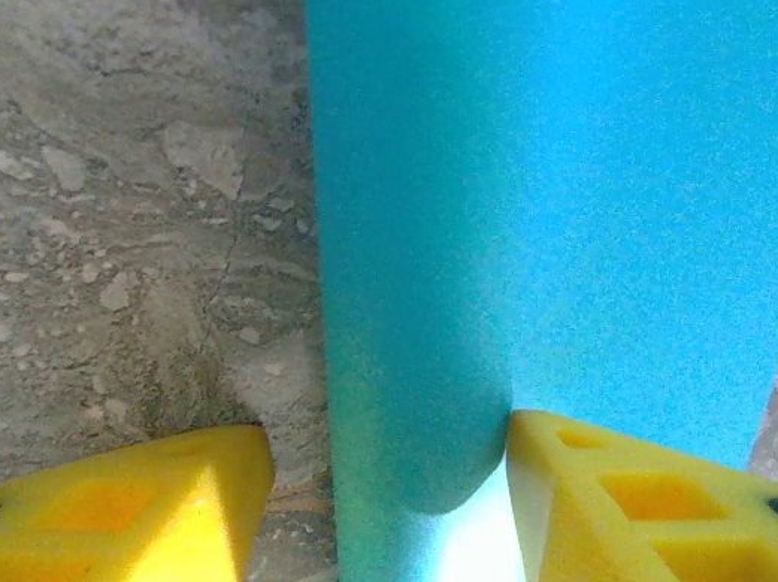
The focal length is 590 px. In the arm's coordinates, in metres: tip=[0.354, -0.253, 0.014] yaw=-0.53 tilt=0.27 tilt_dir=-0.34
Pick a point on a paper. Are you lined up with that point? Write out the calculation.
Paper: at (556, 135)
Where the gripper would land: (377, 445)
Gap right in the picture ~ 0.023 m
Gap up in the picture ~ 0.050 m
Picture right, in the arm's axes = (cos(yaw), sin(yaw)) = (cos(-0.53), sin(-0.53)) = (0.863, -0.506)
Picture up, in the arm's axes = (-sin(yaw), cos(yaw)) = (0.506, 0.863)
Move = gap right * picture right + gap up * picture up = 0.023 * (0.863, -0.506) + 0.050 * (0.506, 0.863) = (0.045, 0.032) m
Goal = tip + move = (0.354, -0.253) + (0.045, 0.032) = (0.399, -0.221) m
Length of the move = sqrt(0.045**2 + 0.032**2) = 0.055 m
Lined up (within 0.02 m)? 0.055 >= 0.02, so no
